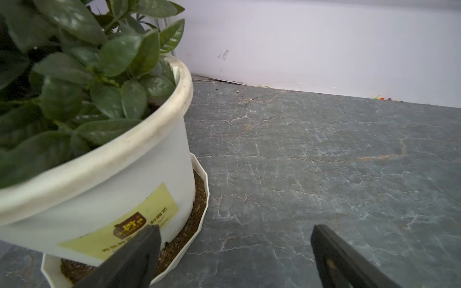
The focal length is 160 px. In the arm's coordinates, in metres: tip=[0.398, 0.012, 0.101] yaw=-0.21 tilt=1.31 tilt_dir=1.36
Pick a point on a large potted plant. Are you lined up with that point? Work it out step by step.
Large potted plant: at (119, 189)
Spot straight below the gripper: (230, 272)
Error right in the image ≈ -0.062 m
Error up in the image ≈ 0.012 m
Image right, in the arm's axes = (cos(yaw), sin(yaw)) = (cos(-0.21), sin(-0.21)) = (0.978, -0.208)
Image up, in the arm's axes = (-sin(yaw), cos(yaw)) = (0.208, 0.978)
Move = error right × image right + error up × image up = -0.062 × (0.978, -0.208) + 0.012 × (0.208, 0.978) = (-0.058, 0.025) m
Goal = tip + move = (0.398, 0.012) + (-0.058, 0.025) = (0.340, 0.037) m
Length of the move = √((-0.058)² + 0.025²) = 0.063 m
Lined up (within 0.02 m)? 0.063 ≥ 0.02, so no
